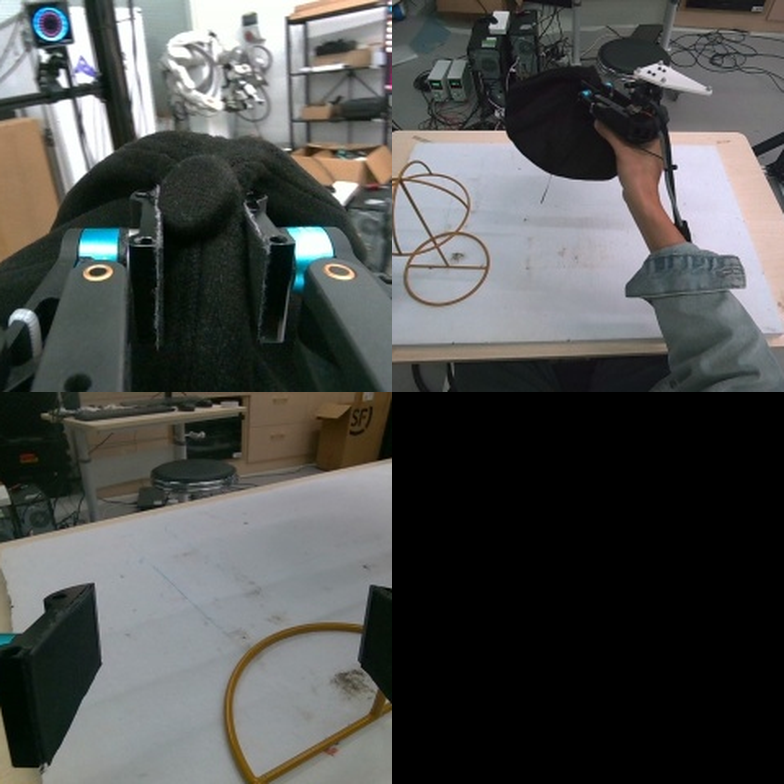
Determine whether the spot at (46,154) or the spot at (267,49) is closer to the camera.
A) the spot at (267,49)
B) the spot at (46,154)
B
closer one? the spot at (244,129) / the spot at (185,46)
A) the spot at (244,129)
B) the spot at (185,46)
B
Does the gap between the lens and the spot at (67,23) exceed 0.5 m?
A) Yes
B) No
A
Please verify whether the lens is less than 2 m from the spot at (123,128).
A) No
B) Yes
B
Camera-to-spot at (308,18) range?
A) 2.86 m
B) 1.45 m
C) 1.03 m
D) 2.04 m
A
